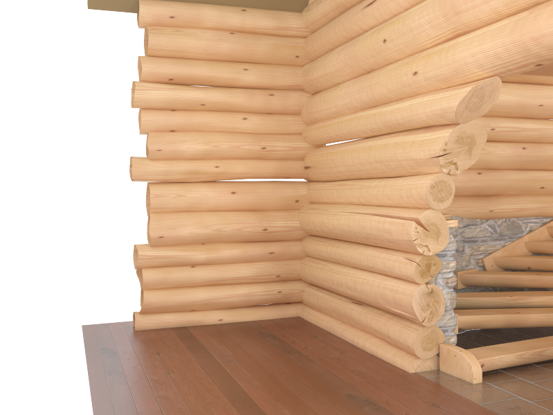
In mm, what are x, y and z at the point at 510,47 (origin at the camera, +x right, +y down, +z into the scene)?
(1792, -1225, 4634)

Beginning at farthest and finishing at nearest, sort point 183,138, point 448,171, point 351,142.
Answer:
point 183,138 > point 351,142 > point 448,171

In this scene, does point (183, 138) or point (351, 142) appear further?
point (183, 138)

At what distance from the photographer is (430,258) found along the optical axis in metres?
6.09

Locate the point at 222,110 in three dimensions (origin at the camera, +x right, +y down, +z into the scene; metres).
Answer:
(-0.75, -1.34, 8.53)

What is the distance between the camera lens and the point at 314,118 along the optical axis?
27.9ft

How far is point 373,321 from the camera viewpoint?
6.91 meters

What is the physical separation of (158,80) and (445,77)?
4.15m

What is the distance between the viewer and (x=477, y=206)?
7714 millimetres

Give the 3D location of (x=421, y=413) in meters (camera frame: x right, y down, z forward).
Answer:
(1.19, 1.68, 4.97)

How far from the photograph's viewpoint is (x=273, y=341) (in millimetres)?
7497

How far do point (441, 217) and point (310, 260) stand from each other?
2994 mm

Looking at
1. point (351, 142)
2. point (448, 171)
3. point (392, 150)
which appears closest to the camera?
point (448, 171)

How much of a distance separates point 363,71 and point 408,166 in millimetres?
1546

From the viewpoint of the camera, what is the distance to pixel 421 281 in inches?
238

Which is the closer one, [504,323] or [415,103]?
[415,103]

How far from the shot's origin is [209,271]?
852 cm

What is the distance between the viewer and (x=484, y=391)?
547cm

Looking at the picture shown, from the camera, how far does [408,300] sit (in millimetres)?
6051

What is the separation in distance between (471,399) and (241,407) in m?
1.98

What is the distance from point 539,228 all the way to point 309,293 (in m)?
3.28

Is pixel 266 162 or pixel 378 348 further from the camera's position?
pixel 266 162

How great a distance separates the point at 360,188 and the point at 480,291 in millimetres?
2152
